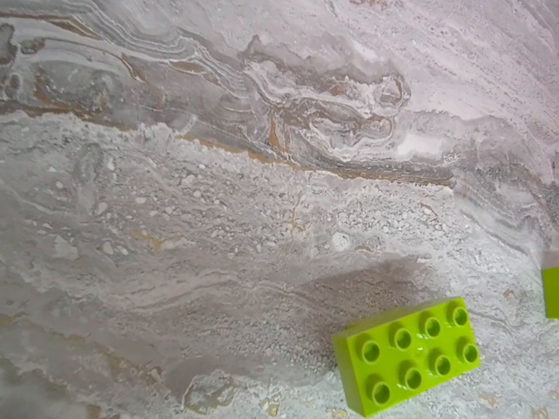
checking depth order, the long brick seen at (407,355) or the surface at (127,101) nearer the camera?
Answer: In this photo, of the long brick seen at (407,355) and the surface at (127,101), the one closer to the camera is the long brick seen at (407,355).
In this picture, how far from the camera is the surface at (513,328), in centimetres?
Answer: Measured from the camera, the surface at (513,328) is 20.5 cm away.
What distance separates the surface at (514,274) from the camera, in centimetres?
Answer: Seen from the camera, the surface at (514,274) lies at a depth of 21.4 cm.
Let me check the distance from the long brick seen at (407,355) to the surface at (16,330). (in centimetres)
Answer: The distance from the long brick seen at (407,355) to the surface at (16,330) is 15.8 cm.
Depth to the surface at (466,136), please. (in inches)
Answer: Along the camera's viewing axis, the surface at (466,136) is 9.1 in out.
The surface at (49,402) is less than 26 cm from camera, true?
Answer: yes
